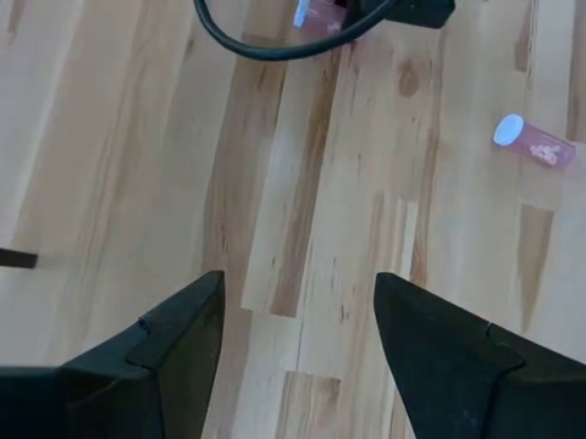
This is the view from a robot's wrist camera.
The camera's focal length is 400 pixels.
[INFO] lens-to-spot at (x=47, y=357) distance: 28 cm.
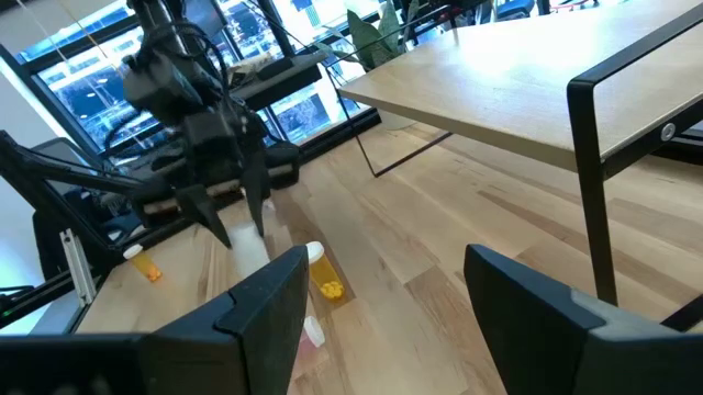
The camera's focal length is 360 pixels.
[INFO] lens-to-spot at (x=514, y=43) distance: 33 cm.
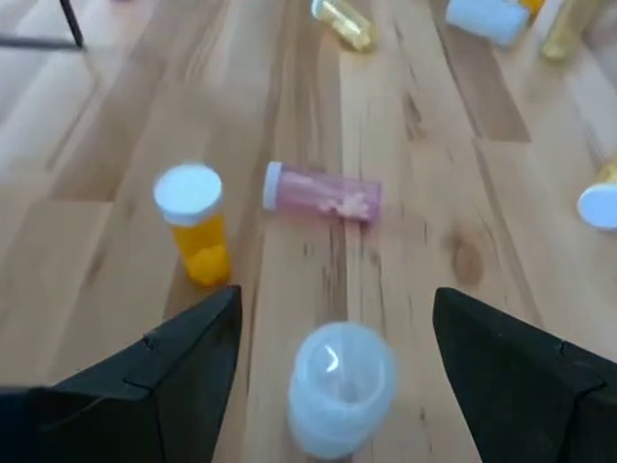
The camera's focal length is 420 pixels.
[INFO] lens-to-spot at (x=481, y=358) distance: 8 cm.
